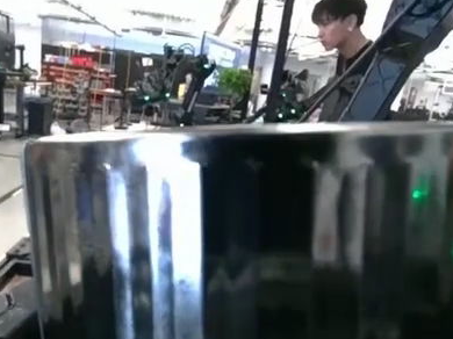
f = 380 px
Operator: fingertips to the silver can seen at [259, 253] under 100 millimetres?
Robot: Yes.
